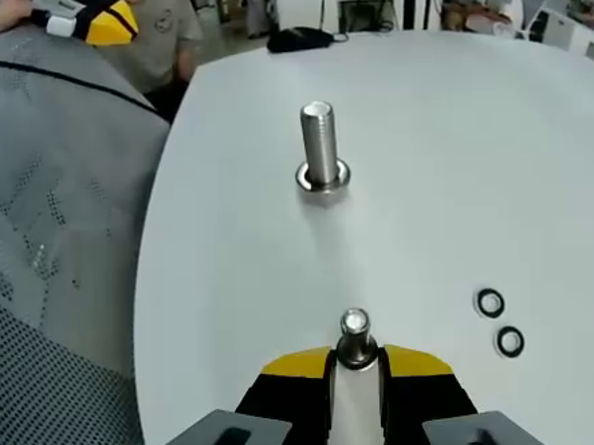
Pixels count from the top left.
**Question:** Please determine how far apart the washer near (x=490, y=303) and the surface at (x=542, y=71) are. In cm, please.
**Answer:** Around 50.5 centimeters, point to point.

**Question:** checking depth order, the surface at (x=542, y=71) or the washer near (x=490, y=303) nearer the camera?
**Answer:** the washer near (x=490, y=303)

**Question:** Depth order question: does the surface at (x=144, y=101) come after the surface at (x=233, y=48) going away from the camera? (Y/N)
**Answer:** N

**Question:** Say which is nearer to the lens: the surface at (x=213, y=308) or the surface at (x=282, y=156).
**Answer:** the surface at (x=213, y=308)

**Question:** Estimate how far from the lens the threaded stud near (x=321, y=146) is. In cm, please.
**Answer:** Around 16.4 centimeters.

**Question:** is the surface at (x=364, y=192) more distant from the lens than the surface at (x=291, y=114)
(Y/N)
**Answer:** N

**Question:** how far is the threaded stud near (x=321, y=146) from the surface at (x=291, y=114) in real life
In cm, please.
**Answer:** About 13.6 centimeters, straight-line.

